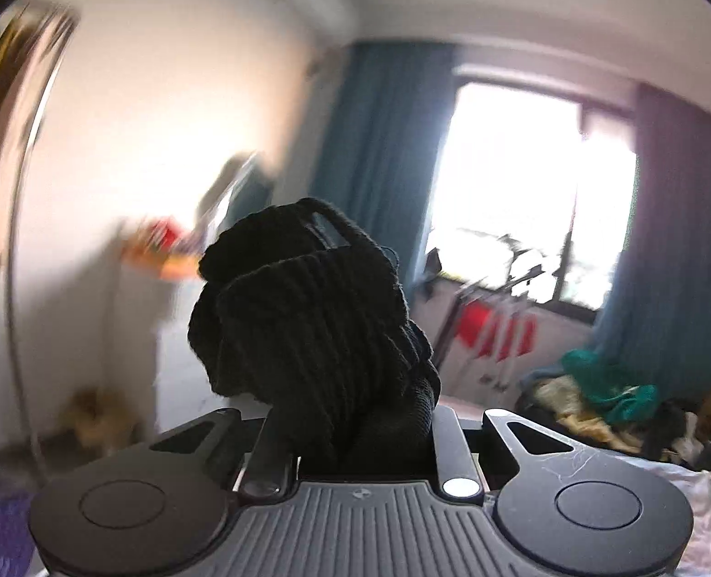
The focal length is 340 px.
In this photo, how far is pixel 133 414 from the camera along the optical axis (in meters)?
1.119

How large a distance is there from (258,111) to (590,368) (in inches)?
85.67

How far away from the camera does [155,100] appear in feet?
3.662

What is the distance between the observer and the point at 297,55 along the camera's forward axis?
171.3cm

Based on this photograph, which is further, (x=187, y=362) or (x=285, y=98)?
(x=285, y=98)

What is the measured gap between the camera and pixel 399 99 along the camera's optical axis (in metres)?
1.960

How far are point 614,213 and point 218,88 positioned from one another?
7.480ft

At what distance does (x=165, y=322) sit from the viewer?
1065 mm

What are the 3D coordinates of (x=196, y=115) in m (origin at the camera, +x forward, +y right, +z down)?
(1.337, -0.751, -0.824)

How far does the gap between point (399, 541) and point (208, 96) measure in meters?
1.778

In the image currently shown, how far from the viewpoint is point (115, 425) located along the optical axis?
1.020m

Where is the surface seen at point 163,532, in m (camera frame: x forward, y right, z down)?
(0.041, -0.034, 0.042)

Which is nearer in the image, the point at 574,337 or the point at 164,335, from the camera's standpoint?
the point at 164,335

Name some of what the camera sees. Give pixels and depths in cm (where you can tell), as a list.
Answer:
- black garment [308, 318]
- bright window [518, 172]
- white cabinet [176, 345]: 112.3 cm

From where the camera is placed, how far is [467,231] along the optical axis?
2013mm

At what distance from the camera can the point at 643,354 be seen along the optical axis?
1304 millimetres

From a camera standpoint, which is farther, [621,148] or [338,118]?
[338,118]

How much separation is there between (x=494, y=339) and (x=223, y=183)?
1513mm
